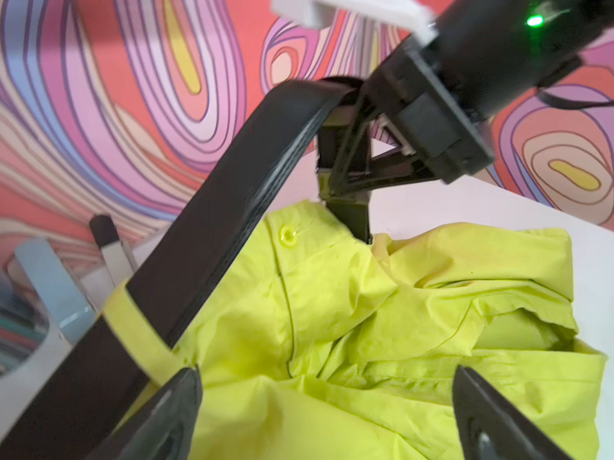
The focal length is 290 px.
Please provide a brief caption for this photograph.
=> Black gripper and strap with yellow garment
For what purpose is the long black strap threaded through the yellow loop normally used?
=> It is normally used to secure clothing around the waist.
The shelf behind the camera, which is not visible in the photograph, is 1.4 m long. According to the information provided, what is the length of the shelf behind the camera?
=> The shelf behind the camera is 1.4 m long.
What's the depth to the spot at pixel (364, 284), in cm? No need to be exact.
=> 24
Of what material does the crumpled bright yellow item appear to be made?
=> Cloth, possibly cotton or synthetic
Less than 57 centimeters from the camera: is that where the spot at pixel (335, 339) is? Yes or no?
=> Yes
Tell which is farther away: the spot at pixel (496, 55) or the spot at pixel (16, 343).
=> spot at pixel (16, 343)
From the camera's point of view, is the belt near (220, 215) more than 19 centimeters away? Yes or no?
=> No
